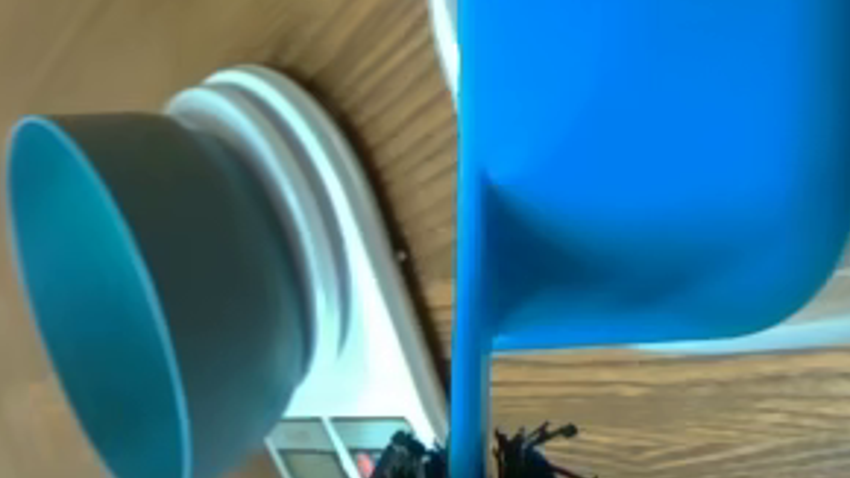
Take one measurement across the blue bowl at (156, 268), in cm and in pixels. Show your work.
Real span: about 14.1 cm
Edge pixels: (91, 116), (237, 465)
Apparent span = sqrt((237 - 91)^2 + (465 - 116)^2) = 378 px
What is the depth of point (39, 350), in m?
0.87
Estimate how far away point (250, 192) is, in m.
0.36
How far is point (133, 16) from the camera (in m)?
0.53
